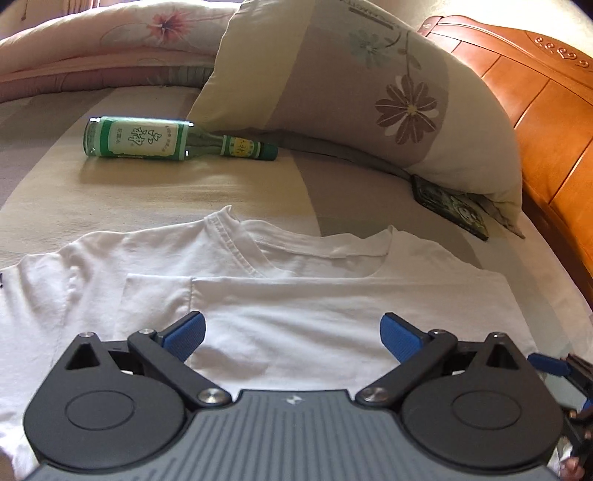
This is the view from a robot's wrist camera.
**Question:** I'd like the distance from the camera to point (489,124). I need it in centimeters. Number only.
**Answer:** 37.6

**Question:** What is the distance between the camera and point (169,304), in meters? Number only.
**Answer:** 0.175

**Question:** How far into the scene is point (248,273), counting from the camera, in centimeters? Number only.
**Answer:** 21.2

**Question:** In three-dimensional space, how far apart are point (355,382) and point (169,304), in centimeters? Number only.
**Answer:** 13.9

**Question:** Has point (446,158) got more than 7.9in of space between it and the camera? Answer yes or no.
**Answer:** Yes

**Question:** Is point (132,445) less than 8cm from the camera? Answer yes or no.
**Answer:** Yes

